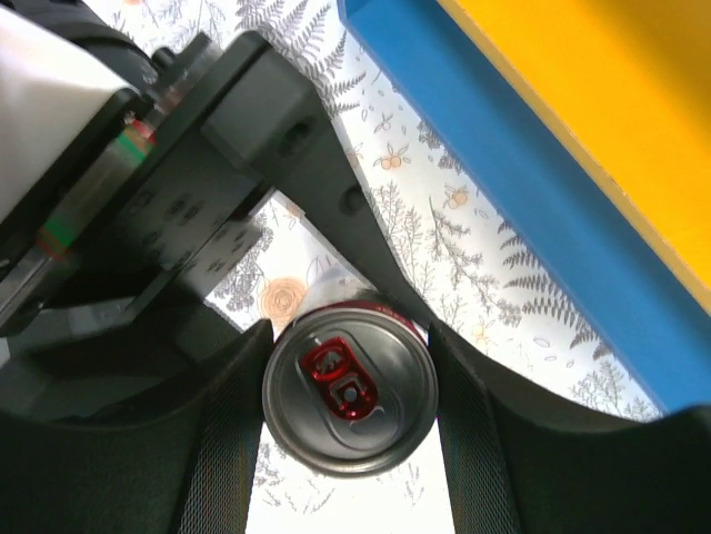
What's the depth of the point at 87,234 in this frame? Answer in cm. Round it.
9 cm
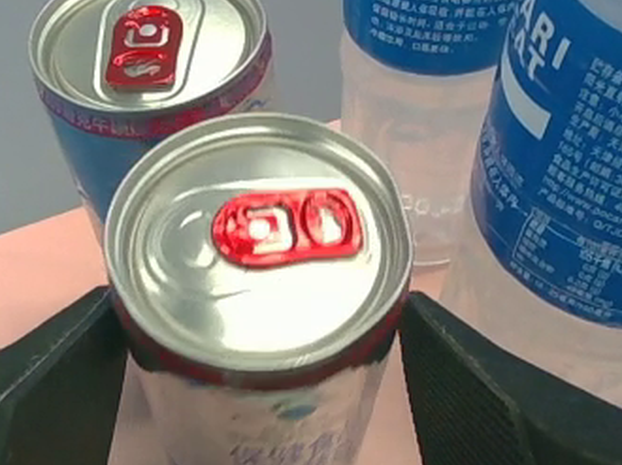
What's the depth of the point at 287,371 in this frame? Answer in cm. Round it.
12 cm
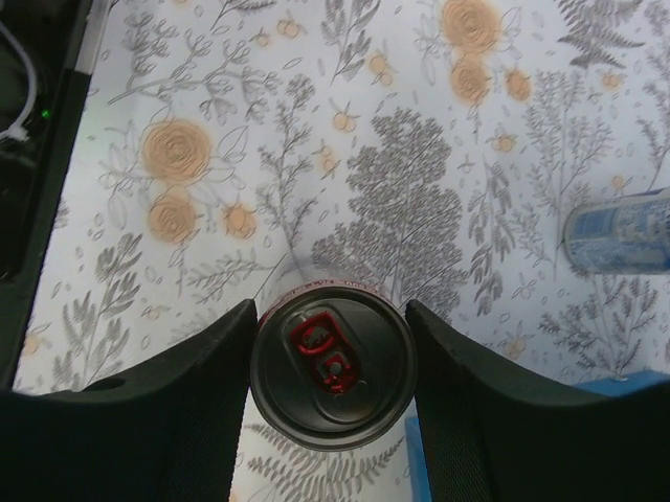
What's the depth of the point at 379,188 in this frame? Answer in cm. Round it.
27 cm
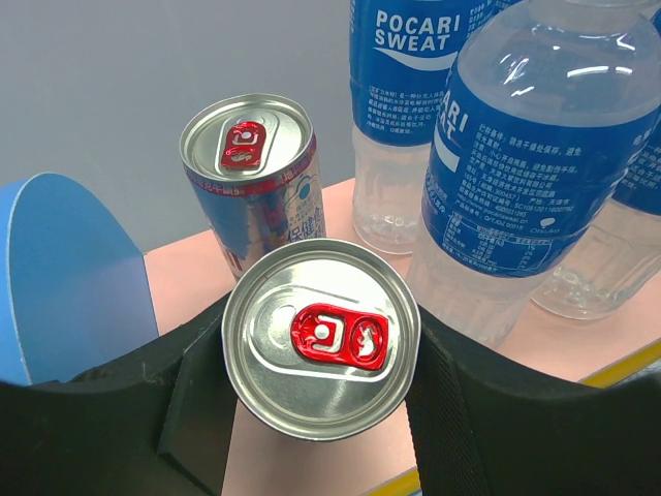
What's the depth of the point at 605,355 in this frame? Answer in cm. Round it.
23 cm
